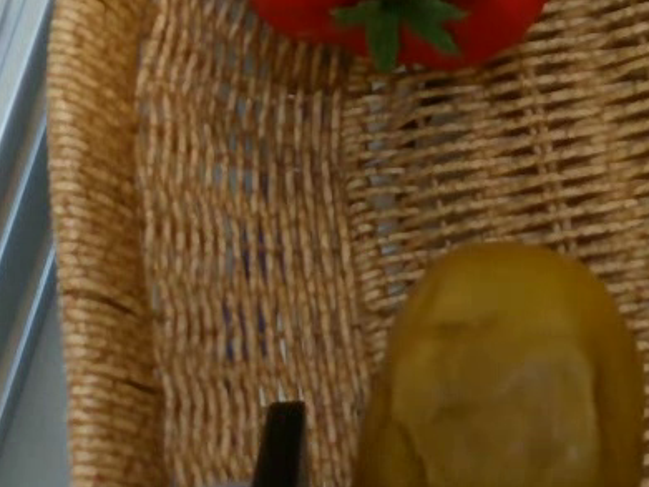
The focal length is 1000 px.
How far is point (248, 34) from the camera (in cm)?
26.4
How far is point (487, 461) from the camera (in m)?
0.18
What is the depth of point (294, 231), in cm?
25.8
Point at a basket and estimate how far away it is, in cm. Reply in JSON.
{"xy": [256, 190], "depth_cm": 25.8}
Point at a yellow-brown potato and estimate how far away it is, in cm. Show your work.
Pixel: (498, 472)
Edges: (369, 403), (641, 440)
Size in the image = sqrt((641 - 369)**2 + (440 - 403)**2) = 275 px
Actual size ~ 5.1 cm
Distance = focal length * actual size / size in the image = 1000 * 5.1 / 275 = 18.5 cm
